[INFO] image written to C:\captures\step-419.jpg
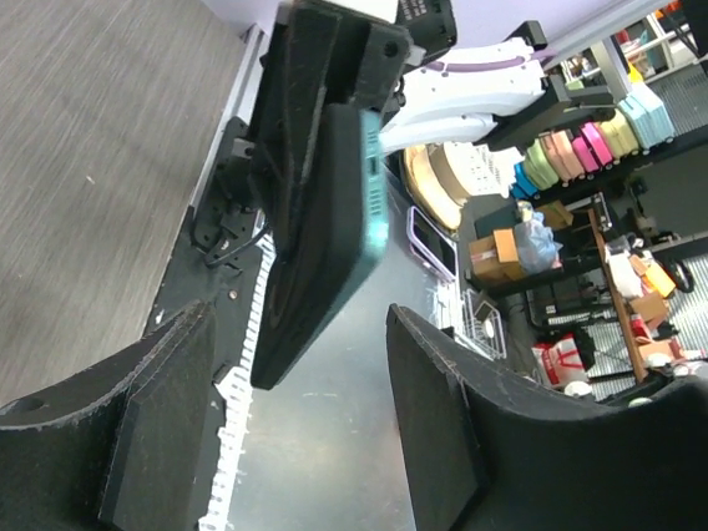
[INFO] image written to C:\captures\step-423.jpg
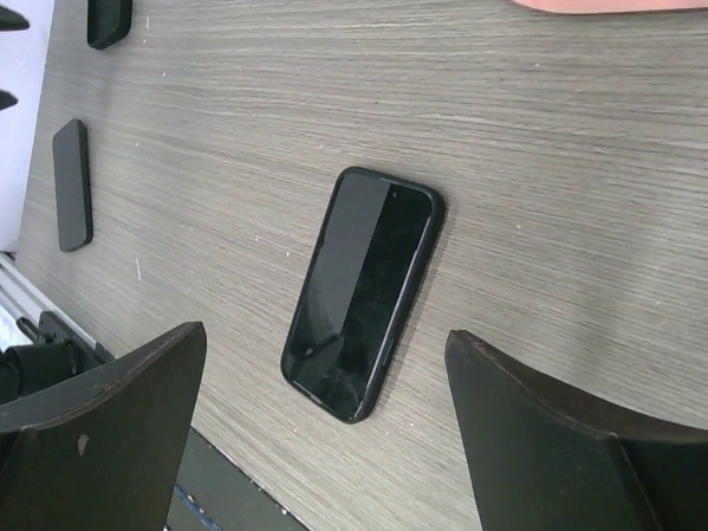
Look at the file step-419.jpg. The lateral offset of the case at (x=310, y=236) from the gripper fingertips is 0.003 m right.
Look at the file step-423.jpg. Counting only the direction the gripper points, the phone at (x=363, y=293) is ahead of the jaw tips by 0.092 m.
